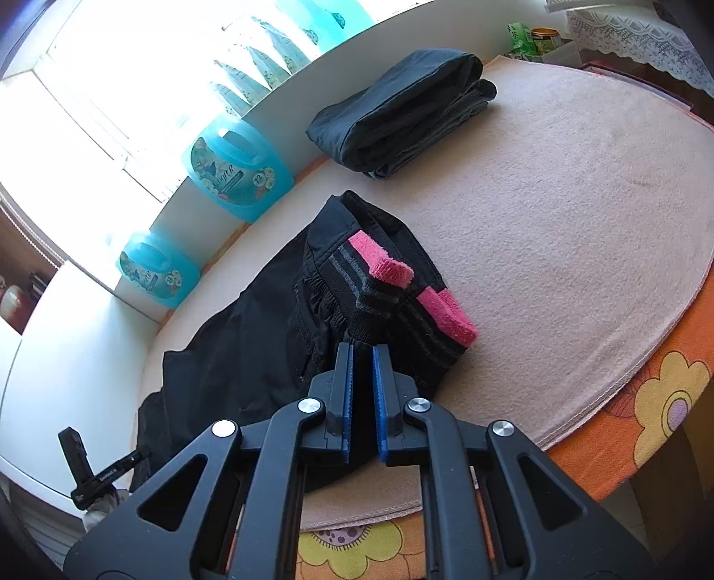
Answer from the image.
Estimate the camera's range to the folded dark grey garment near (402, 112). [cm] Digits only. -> 28.7
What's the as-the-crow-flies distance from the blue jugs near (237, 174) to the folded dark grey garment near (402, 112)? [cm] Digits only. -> 34.7
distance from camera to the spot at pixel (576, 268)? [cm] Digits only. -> 12.7
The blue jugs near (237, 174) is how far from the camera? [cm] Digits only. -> 47.4
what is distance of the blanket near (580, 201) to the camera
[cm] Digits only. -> 14.5
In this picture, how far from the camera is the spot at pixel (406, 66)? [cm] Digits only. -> 34.6
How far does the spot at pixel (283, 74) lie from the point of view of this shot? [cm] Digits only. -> 53.6
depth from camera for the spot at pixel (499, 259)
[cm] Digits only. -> 16.6
